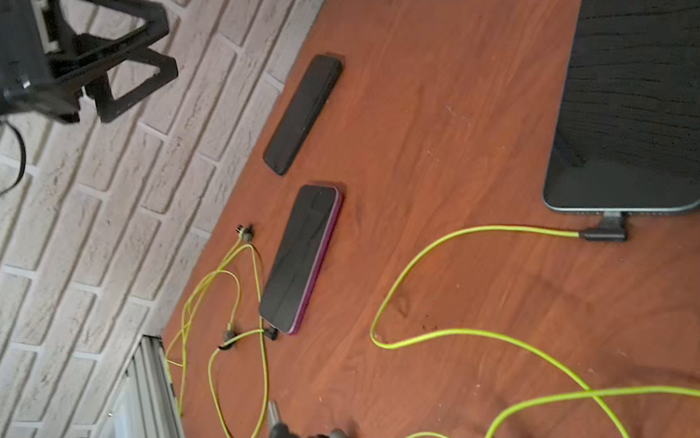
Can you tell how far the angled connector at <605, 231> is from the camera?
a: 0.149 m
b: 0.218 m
b

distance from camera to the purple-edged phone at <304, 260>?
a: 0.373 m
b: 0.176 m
a

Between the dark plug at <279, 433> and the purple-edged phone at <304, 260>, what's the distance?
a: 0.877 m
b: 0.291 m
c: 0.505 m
b

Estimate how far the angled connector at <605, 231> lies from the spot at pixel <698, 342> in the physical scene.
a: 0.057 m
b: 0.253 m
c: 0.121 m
a

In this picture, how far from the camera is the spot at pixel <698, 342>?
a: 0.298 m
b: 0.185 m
b

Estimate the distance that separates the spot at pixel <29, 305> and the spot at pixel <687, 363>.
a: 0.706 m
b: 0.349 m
a

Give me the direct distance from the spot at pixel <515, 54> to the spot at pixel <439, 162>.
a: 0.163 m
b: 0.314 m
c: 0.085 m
c

